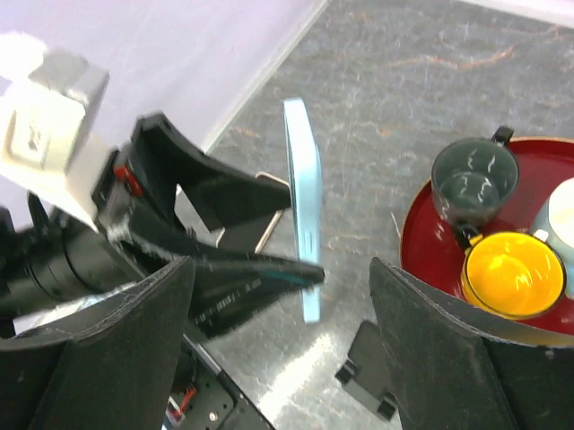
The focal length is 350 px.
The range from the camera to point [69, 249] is 0.20 metres.
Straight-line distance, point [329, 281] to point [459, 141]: 0.25 metres.
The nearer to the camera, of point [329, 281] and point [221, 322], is point [221, 322].
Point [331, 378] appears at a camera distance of 0.46 metres.
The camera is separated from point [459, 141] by 0.41 metres.
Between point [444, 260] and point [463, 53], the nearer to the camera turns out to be point [444, 260].
